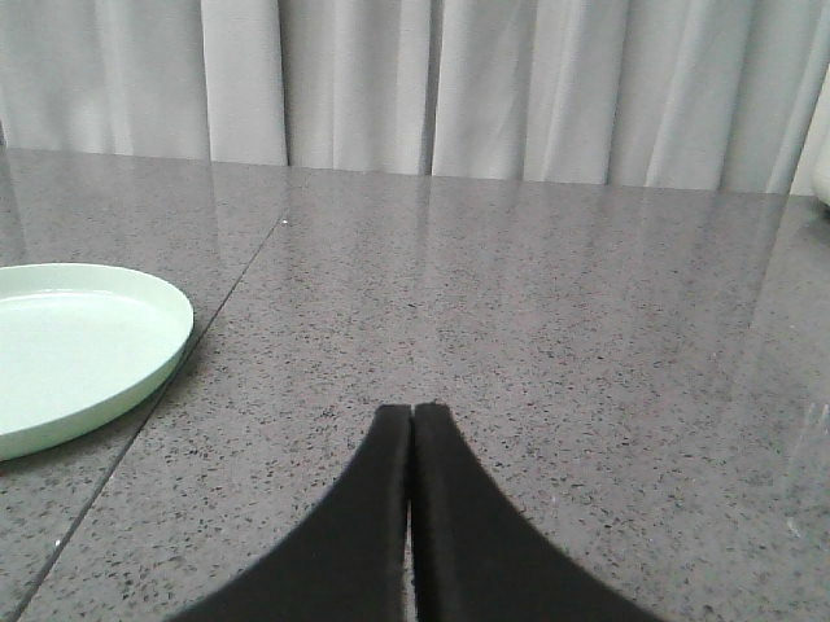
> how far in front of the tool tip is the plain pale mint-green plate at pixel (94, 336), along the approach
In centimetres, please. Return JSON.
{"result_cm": 23.8}
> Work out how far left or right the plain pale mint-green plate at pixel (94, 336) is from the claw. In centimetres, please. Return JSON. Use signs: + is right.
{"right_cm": -18.2}
